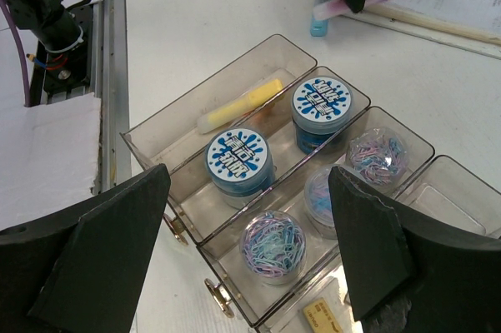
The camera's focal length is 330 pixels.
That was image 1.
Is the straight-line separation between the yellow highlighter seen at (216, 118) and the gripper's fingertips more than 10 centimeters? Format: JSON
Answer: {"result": true}
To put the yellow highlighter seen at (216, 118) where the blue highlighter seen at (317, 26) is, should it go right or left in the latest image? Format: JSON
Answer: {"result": "right"}
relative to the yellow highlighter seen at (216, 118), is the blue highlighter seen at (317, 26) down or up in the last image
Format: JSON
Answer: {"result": "up"}
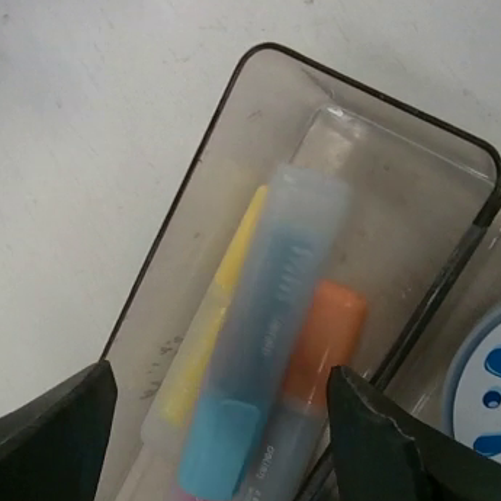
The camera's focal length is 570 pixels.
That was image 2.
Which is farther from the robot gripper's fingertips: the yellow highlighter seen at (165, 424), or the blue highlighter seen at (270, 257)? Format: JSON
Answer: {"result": "yellow highlighter"}
